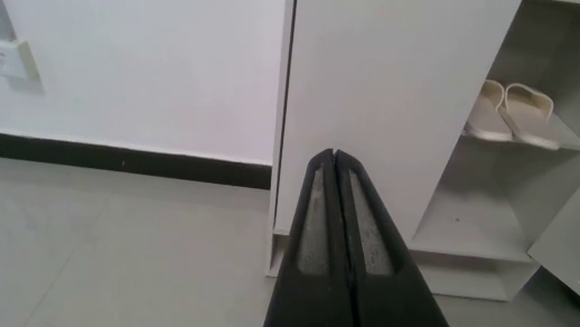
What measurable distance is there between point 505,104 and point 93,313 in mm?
652

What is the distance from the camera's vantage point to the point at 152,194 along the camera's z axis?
700mm

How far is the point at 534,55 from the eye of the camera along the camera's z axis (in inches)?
21.76

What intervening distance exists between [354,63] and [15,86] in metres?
0.62

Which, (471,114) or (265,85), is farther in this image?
(265,85)

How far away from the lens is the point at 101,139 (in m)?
0.71

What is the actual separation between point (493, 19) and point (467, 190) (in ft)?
1.18

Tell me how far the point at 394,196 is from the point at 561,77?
31.7 cm

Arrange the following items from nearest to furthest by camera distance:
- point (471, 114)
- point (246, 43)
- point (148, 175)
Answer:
1. point (471, 114)
2. point (246, 43)
3. point (148, 175)

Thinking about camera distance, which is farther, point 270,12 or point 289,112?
point 270,12

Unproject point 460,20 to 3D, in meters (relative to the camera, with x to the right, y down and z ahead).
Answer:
(0.157, -0.132, 0.336)

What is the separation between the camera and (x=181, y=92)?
644 mm

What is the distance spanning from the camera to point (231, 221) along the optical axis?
26.45 inches

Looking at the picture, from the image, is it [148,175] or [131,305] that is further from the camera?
[148,175]

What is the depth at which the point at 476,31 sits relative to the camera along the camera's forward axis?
1.119ft

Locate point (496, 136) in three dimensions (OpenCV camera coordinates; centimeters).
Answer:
(25.0, -3.4, 43.6)

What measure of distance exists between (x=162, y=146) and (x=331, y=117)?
42.0cm

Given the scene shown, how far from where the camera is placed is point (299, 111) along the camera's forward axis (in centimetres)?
39.8

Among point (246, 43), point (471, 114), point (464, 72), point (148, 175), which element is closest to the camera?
point (464, 72)

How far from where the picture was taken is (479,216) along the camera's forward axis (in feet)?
1.91

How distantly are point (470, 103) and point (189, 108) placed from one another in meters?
0.46

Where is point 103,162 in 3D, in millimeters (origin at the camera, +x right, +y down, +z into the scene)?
(-362, -1, 724)

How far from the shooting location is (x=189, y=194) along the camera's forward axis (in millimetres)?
711
